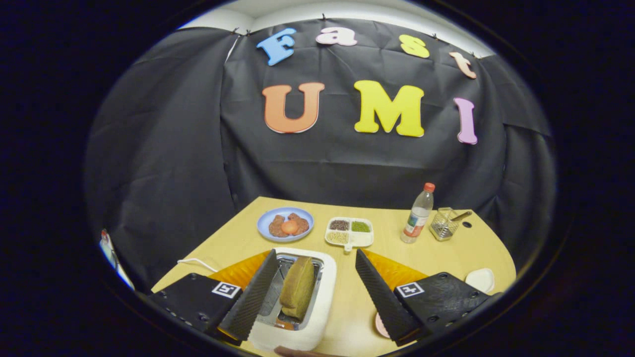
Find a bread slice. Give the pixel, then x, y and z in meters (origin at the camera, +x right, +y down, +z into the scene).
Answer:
(297,287), at (-0.023, 0.117, 0.118)

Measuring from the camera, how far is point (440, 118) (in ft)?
1.991

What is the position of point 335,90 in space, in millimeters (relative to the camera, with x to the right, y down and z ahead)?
(67, -513, 669)

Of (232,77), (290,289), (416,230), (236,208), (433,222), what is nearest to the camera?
(290,289)

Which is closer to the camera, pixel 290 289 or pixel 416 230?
pixel 290 289

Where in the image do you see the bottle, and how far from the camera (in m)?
[417,215], 0.412 m

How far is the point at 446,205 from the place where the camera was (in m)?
0.753

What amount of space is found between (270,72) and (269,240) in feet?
3.043

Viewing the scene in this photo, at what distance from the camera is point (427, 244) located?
0.424 metres

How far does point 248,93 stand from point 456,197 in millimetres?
1389

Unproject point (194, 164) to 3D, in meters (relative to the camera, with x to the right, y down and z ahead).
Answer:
(-0.604, -0.089, 0.569)

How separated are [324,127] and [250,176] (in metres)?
0.500

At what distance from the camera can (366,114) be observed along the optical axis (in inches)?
27.21

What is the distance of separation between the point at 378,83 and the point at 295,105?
0.446 meters

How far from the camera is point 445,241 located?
0.418 metres

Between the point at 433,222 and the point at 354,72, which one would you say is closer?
the point at 433,222

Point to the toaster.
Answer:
(317,307)

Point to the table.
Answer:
(446, 253)

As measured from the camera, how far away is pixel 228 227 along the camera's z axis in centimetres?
49.8

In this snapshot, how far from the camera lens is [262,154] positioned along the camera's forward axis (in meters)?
0.771

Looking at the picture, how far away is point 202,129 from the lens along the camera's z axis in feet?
1.862
